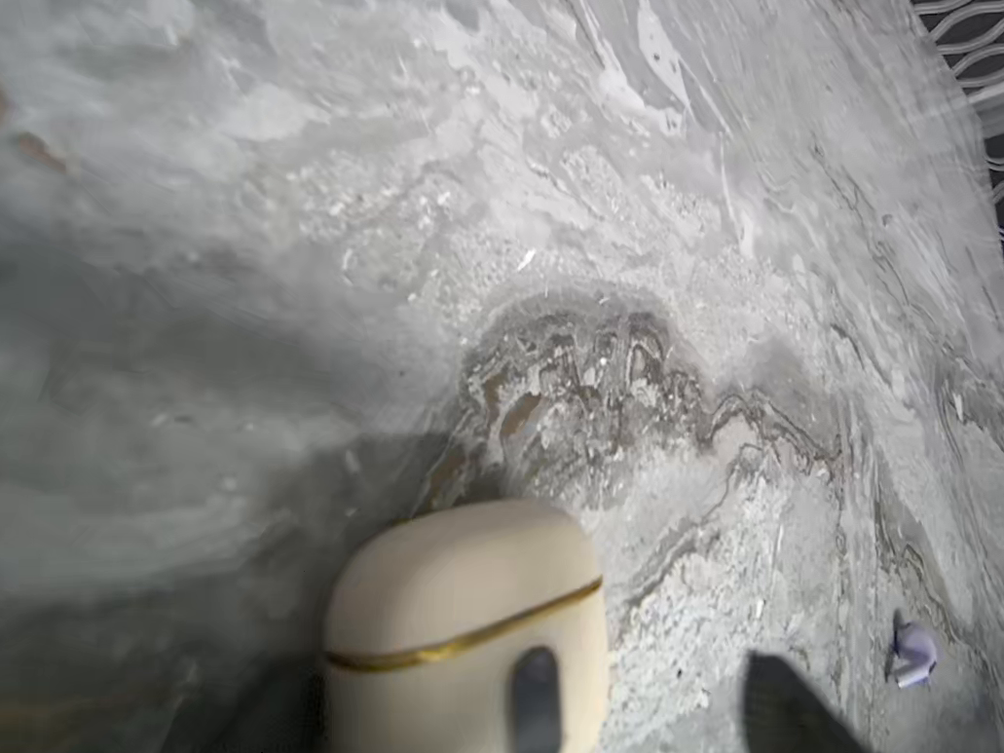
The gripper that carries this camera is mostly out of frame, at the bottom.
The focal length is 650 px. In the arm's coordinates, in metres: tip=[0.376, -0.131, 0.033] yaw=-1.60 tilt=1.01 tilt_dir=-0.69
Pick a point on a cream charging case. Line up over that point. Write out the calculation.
Cream charging case: at (464, 680)
Where the gripper would land: (513, 698)
Error right in the picture ≈ -0.008 m
Error up in the picture ≈ 0.004 m
Picture right, in the arm's axes = (cos(yaw), sin(yaw)) = (cos(-1.60), sin(-1.60)) = (-0.029, -1.000)
Picture up, in the arm's axes = (-sin(yaw), cos(yaw)) = (1.000, -0.029)
Move = error right · picture right + error up · picture up = -0.008 · (-0.029, -1.000) + 0.004 · (1.000, -0.029) = (0.004, 0.008) m
Target = tip + move = (0.376, -0.131) + (0.004, 0.008) = (0.380, -0.123) m
Length of the move = √(0.004² + 0.008²) = 0.009 m
Lined up before the move (within 0.02 m)? 0.009 < 0.02, so yes
